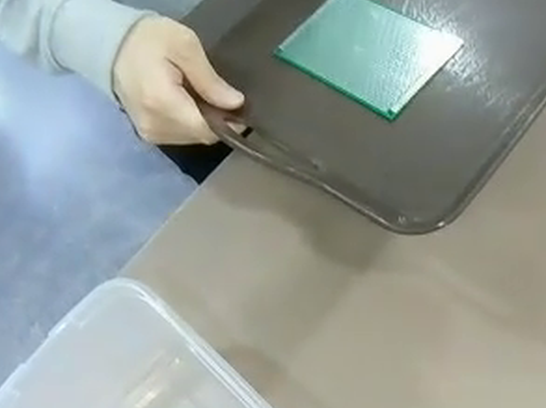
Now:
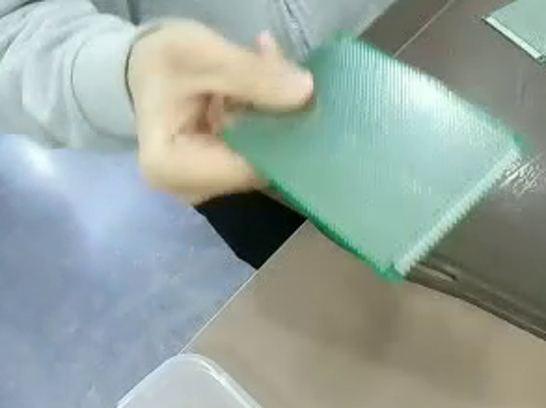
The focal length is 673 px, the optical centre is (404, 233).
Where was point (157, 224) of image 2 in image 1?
[99, 152]
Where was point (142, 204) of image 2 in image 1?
[84, 132]
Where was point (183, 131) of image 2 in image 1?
moved
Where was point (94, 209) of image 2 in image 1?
[35, 139]
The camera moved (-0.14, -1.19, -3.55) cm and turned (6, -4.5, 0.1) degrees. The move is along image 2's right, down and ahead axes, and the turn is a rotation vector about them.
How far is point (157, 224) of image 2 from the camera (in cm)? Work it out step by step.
In image 1: (99, 152)
Lens distortion: too large to triangulate
Depth ≈ 182.5 cm
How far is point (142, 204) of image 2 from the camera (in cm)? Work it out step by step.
In image 1: (84, 132)
Lens distortion: too large to triangulate
Depth ≈ 187.4 cm
